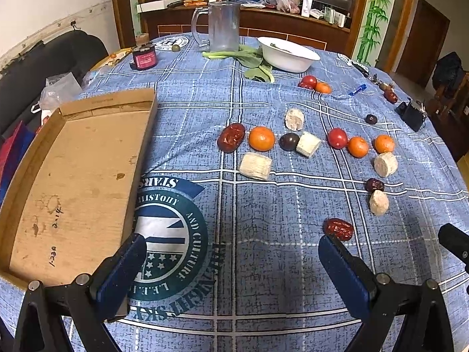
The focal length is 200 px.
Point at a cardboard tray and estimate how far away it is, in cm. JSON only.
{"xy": [65, 215], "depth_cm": 17.5}
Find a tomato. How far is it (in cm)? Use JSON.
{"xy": [338, 139], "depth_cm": 25.5}
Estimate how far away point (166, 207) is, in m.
0.202
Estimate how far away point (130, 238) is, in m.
0.094
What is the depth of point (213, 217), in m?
0.197
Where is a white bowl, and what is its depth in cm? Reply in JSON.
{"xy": [297, 60], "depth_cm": 36.6}
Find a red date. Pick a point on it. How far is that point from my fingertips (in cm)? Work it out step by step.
Where the fingertips would meet: at (233, 228), depth ≈ 13.1 cm
Red date: at (231, 137), depth ≈ 23.9 cm
Ahead = object depth - fingertip depth = 23.9 - 13.1 = 10.8 cm
Right of the fingertips ≈ -0.2 cm
Down from the fingertips ≈ -7.9 cm
Distance = √(ahead² + right² + down²) = √(10.8² + (-0.2)² + (-7.9)²) = 13.4 cm
